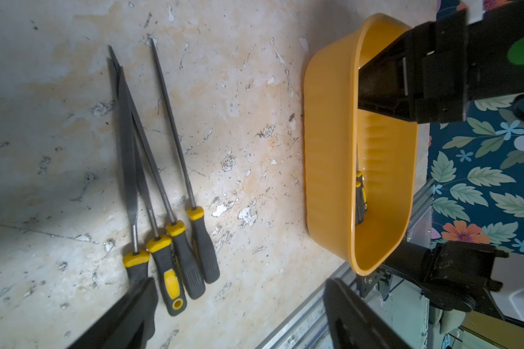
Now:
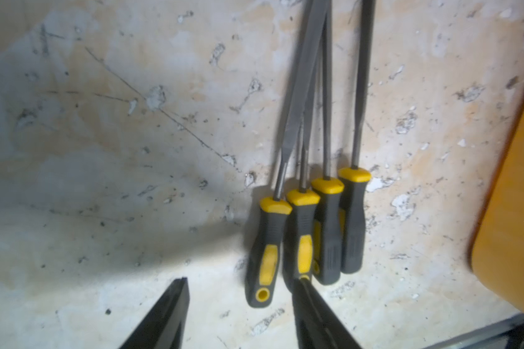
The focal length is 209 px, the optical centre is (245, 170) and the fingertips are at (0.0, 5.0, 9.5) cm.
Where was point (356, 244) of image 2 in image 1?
[209, 261]
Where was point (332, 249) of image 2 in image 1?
[190, 272]
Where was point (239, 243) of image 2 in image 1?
[116, 296]
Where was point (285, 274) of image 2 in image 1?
[165, 303]
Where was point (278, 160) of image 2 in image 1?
[129, 224]
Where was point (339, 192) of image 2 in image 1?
[182, 232]
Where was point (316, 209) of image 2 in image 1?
[172, 247]
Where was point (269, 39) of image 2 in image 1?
[91, 142]
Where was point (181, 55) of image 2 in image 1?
[6, 176]
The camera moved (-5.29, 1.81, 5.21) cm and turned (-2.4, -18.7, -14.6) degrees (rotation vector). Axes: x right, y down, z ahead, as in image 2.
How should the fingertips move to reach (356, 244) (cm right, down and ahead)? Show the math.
In image 1: (209, 261)
Lens distortion: small
With the camera's turn undone = (209, 261) rotated by (2.4, 18.7, 14.6) degrees = (257, 246)
Parallax in x = 257 − 356 = -99 px
Pixels from centre = 257 − 245 = 12 px
Depth = (focal length × move right − pixels from centre × move ahead) ÷ parallax = (209 × (-5.29) − 12 × 5.21) ÷ (-99) = (-1105.61 − 62.52) ÷ (-99) = -1168.13 ÷ (-99) = 11.8 cm
Right of the camera ≈ 6.3 cm
Down from the camera ≈ 4.0 cm
From the fingertips = (right, down, depth) − fingertips = (6.3, 4.0, 11.8) − (0.0, 5.0, 9.5) = (6.3, -1.0, 2.3) cm
Between the fingers? no
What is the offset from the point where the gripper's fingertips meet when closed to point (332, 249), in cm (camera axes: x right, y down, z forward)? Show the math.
In image 1: (190, 272)
Lens distortion: small
With the camera's turn undone = (190, 272) rotated by (2.4, 18.7, 14.6) degrees = (238, 249)
Parallax in x = 238 − 332 = -94 px
Pixels from centre = 238 − 245 = -7 px
Depth = (focal length × move right − pixels from centre × move ahead) ÷ parallax = (209 × (-5.29) − (-7) × 5.21) ÷ (-94) = (-1105.61 − (-36.47)) ÷ (-94) = -1069.14 ÷ (-94) = 11.4 cm
Right of the camera ≈ 4.8 cm
Down from the camera ≈ 4.0 cm
From the fingertips = (right, down, depth) − fingertips = (4.8, 4.0, 11.4) − (0.0, 5.0, 9.5) = (4.8, -1.0, 1.9) cm
Between the fingers? no
